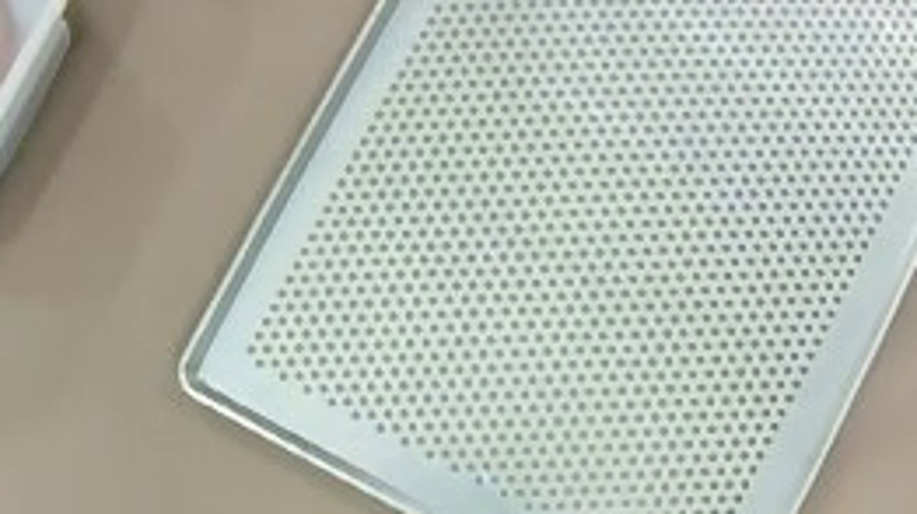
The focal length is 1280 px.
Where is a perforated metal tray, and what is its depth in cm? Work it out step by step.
Position in the image: (579, 253)
Endpoints: (351, 52), (881, 331)
Apparent size = √((881 - 351)² + (331 - 52)²) = 599 px
Actual size ≈ 30.6 cm
Depth = focal length · actual size / apparent size = 1280 · 30.6 / 599 = 65.4 cm
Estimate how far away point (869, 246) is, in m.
0.624
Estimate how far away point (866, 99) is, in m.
0.629
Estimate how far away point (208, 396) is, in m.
0.630
